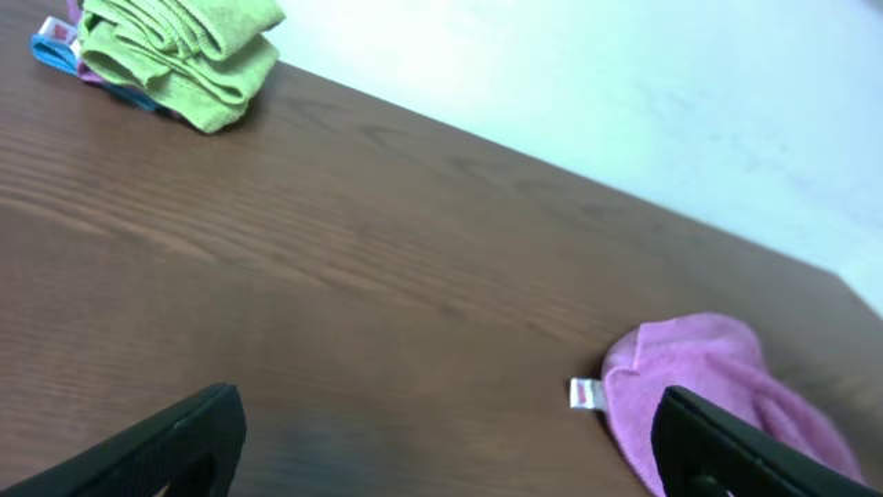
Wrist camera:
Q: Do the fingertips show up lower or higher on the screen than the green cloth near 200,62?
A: lower
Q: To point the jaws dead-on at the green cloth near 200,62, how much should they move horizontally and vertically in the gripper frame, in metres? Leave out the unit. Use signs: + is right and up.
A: (-0.195, 0.050)
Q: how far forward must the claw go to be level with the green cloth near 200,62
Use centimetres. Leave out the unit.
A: 31.2
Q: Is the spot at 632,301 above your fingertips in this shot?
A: yes
